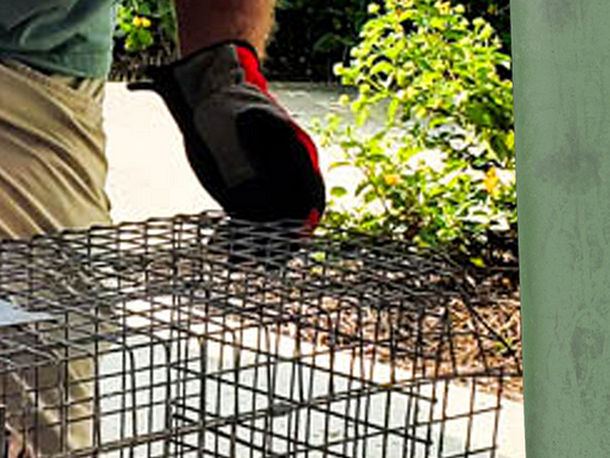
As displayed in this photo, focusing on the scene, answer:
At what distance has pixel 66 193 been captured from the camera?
11.7 ft

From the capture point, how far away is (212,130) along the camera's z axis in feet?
10.2

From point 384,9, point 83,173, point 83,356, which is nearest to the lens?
point 83,356

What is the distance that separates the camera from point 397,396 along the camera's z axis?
4.32m

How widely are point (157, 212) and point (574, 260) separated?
11.5ft

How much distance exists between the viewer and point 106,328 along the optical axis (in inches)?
102

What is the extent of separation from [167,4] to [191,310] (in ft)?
16.7

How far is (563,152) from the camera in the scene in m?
2.35

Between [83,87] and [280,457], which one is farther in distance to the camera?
[83,87]

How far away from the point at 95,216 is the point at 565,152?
1.43m

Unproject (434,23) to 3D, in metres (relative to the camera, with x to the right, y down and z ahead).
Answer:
(0.29, -0.46, 5.19)

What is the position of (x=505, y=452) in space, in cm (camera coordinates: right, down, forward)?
(35, 39, 402)

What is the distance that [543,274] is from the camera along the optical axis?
242 centimetres

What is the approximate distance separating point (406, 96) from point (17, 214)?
175 centimetres

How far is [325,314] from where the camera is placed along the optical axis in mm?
2621

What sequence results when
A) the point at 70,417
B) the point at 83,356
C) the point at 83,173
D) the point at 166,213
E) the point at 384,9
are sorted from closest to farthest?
the point at 83,356 < the point at 70,417 < the point at 83,173 < the point at 166,213 < the point at 384,9

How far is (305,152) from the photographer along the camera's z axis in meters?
3.09

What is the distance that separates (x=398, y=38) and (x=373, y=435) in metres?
2.84

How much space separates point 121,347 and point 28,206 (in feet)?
3.63

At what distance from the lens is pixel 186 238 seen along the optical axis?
2952 millimetres

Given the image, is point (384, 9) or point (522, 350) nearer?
point (522, 350)

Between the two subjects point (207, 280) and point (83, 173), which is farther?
point (83, 173)

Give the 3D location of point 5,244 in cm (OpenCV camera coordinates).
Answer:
(-37, 2, 282)
